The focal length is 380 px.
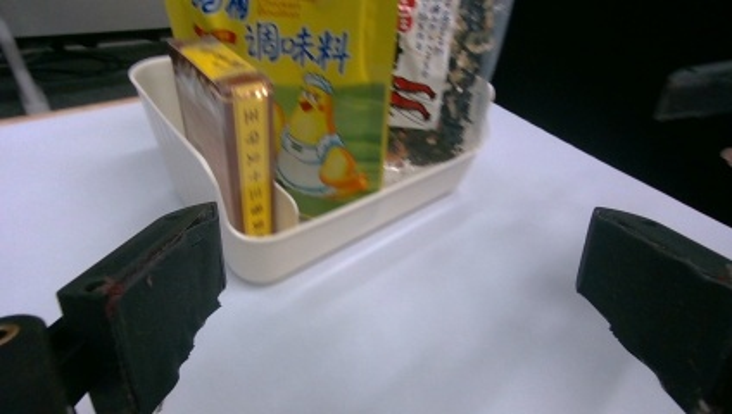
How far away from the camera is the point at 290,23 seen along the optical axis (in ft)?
0.622

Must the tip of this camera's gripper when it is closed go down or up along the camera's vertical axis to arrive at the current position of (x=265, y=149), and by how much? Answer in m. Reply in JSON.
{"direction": "up", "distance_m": 0.036}

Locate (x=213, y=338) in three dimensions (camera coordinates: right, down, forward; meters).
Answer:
(-0.083, 0.071, 0.203)

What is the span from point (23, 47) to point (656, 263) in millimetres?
2234

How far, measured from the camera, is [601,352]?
23.7 cm

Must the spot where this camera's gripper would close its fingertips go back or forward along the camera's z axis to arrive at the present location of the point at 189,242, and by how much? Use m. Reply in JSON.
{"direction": "back", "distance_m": 0.040}

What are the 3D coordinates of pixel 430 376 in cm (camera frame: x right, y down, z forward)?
(3.6, 9.4, 20.7)

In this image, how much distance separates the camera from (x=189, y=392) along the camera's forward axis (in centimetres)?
18.2

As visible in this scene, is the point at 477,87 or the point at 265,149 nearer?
the point at 265,149

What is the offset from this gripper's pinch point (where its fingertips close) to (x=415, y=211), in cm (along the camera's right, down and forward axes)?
(3.1, -0.4, 19.6)

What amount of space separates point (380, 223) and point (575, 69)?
75.1 centimetres

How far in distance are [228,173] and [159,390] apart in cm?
13.2

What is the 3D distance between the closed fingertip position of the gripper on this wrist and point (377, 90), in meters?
0.105

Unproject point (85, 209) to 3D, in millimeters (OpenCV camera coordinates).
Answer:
(-192, 1, 255)

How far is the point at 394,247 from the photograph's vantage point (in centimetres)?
27.6

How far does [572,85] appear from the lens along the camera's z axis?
0.811 metres

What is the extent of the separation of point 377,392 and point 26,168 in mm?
297

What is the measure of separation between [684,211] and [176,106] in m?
0.475

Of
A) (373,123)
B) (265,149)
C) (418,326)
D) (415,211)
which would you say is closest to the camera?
(265,149)

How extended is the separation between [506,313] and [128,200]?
0.275 meters

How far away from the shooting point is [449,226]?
30.3 cm

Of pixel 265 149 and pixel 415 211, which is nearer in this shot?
pixel 265 149

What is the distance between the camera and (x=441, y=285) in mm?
256

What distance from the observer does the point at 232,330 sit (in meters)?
0.209

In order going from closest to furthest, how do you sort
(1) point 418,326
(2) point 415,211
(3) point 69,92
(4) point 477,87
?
(1) point 418,326
(4) point 477,87
(2) point 415,211
(3) point 69,92

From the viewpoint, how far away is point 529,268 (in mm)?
282

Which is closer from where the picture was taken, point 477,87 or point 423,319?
point 423,319
